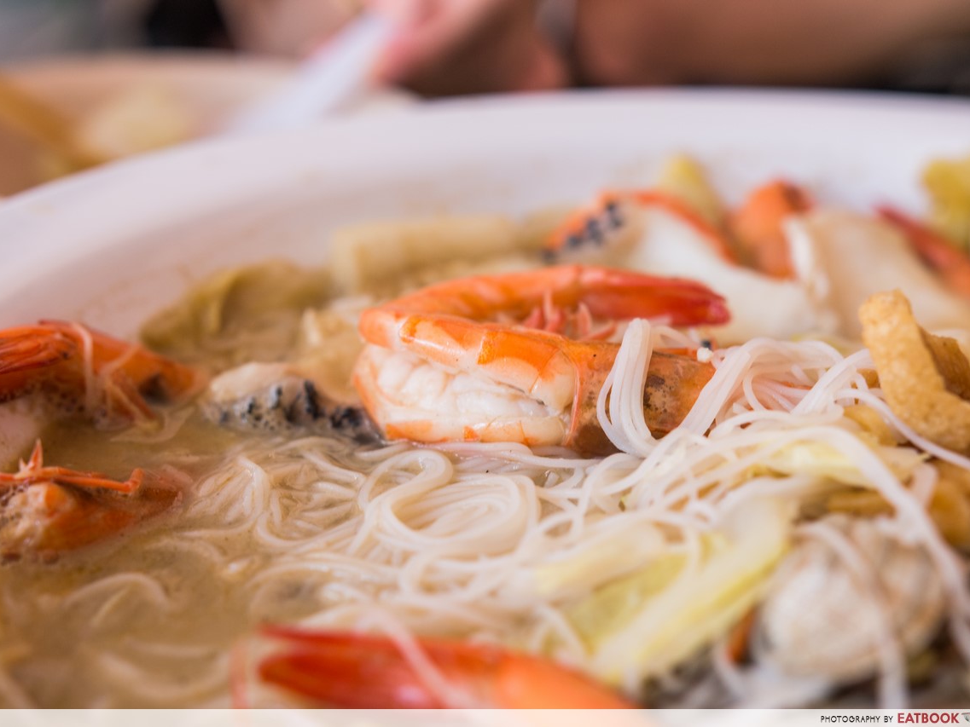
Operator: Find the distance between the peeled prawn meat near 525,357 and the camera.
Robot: That's 18 cm.
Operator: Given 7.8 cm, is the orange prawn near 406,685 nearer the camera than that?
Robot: No
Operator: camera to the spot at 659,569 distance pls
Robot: Approximately 16 cm.
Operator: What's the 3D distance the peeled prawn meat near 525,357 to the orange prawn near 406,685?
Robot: Somewhere around 6 cm.
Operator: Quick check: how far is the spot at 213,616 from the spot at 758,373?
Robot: They're about 9 cm apart.
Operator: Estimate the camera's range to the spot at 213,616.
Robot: Approximately 17 cm.
